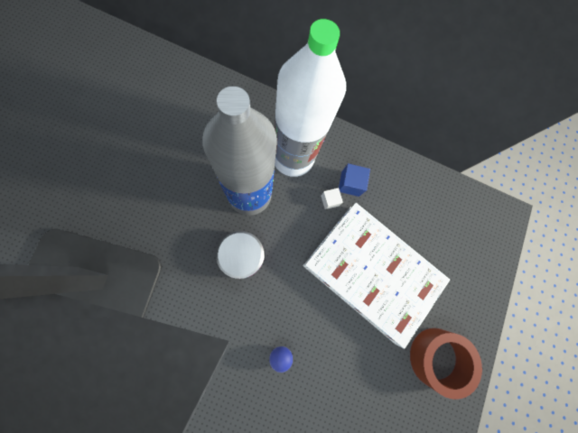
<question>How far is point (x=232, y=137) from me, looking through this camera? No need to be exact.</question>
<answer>0.29 meters.</answer>
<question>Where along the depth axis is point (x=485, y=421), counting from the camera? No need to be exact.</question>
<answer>1.18 meters.</answer>
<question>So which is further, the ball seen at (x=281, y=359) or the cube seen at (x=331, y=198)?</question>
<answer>The cube.</answer>
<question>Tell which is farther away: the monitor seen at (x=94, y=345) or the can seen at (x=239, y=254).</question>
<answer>The can.</answer>
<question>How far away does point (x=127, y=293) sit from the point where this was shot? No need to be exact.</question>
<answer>0.50 meters.</answer>
